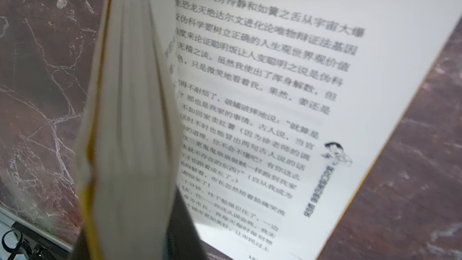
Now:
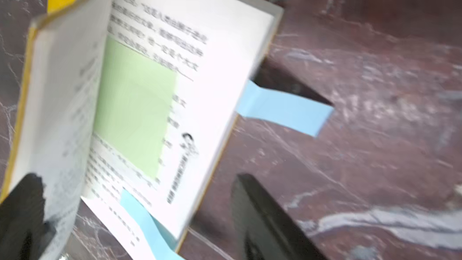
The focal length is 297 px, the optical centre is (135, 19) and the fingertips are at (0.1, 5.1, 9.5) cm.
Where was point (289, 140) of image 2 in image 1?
[452, 164]
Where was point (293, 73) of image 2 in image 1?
out of view
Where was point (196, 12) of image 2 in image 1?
[343, 3]
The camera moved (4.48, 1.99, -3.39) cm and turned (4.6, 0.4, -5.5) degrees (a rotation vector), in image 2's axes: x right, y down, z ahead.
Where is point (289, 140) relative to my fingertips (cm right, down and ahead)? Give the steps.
In image 1: (452, 164)
Lens distortion: small
Without the rotation = (452, 164) rotated by (-4.6, -0.4, 5.5) degrees = (446, 225)
Disparity in x = 446 - 289 = 157 px
Pixels from centre = 446 - 135 = 311 px
Depth = (focal length × move right - pixels from centre × move ahead) / disparity = (297 × 4.48 - 311 × (-3.39)) / 157 = (1330.56 - (-1054.29)) / 157 = 2384.85 / 157 = 15.2 cm
Right of the camera ≈ 7.9 cm
Down from the camera ≈ 5.8 cm
Offset = (right, down, depth) - fingertips = (7.9, 5.8, 15.2) - (0.1, 5.1, 9.5) = (7.8, 0.7, 5.7) cm
Between the fingers? no
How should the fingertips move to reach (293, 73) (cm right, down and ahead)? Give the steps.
In image 1: out of view, so can't triangulate
Estimated depth ≈ 14.2 cm
Right of the camera ≈ 7.6 cm
Down from the camera ≈ 2.4 cm
Offset = (right, down, depth) - fingertips = (7.6, 2.4, 14.2) - (0.1, 5.1, 9.5) = (7.5, -2.7, 4.7) cm
Between the fingers? no
